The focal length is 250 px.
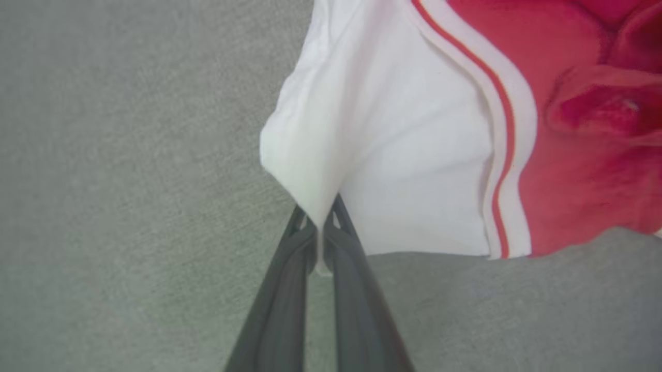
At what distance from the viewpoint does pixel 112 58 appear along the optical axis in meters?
0.15

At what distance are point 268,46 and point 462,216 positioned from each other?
129 mm

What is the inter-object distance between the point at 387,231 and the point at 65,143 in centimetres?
19.6

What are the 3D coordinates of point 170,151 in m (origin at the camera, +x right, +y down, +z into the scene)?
(-0.085, -0.015, 0.135)

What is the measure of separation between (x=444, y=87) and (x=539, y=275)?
10.1 cm

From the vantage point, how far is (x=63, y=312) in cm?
14.1

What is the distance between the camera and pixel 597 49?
114mm

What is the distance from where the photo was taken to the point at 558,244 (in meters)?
0.12

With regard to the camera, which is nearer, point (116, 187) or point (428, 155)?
point (428, 155)

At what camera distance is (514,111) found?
0.12 meters

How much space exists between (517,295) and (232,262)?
0.459 ft

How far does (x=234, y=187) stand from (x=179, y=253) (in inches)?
1.83

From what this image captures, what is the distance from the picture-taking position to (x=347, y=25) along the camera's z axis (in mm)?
116

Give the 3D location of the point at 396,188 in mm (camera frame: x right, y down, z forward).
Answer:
(32, 5, 119)

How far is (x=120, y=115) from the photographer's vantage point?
14.2 cm

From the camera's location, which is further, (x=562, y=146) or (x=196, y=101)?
(x=196, y=101)

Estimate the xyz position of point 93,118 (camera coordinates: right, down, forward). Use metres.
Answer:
(-0.140, -0.036, 0.145)

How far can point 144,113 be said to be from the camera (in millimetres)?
140

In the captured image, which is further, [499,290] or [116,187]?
[116,187]

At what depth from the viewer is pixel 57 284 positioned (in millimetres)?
143

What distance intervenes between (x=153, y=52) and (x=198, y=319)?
0.15 m
